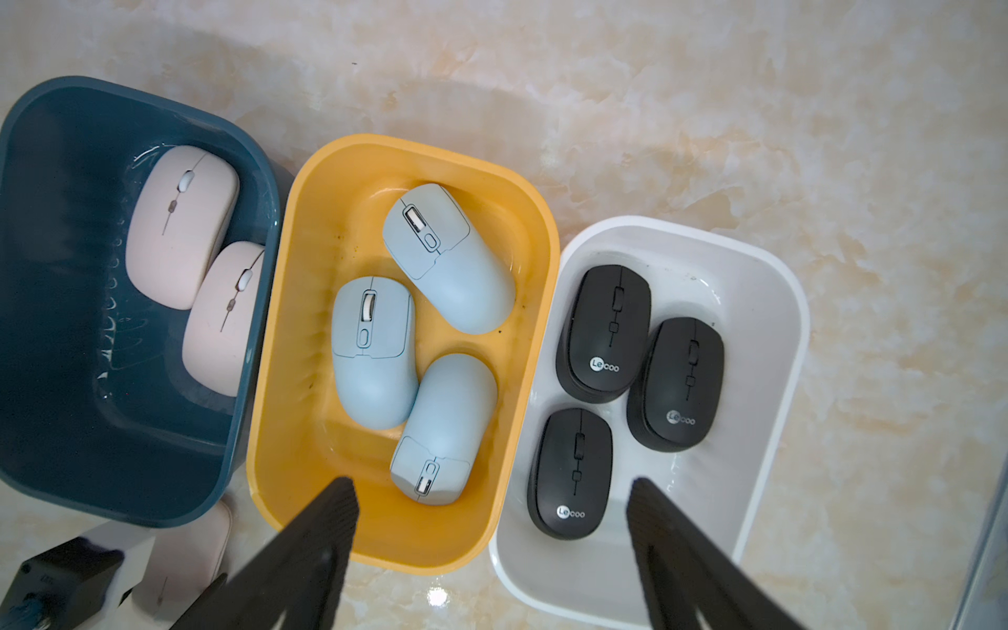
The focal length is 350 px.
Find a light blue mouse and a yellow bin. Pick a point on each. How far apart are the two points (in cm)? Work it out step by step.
Light blue mouse: pixel (373, 309), depth ≈ 24.4 cm
Yellow bin: pixel (310, 444), depth ≈ 27.5 cm
Gap in the image plane ≈ 11.5 cm
Depth gap = 27.5 - 24.4 = 3.1 cm
Distance = sqrt(gap in the image plane^2 + depth gap^2) = sqrt(11.5^2 + 3.1^2) = 11.9 cm
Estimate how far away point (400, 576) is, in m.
0.296
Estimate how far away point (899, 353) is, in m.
0.284
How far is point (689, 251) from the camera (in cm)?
23.4
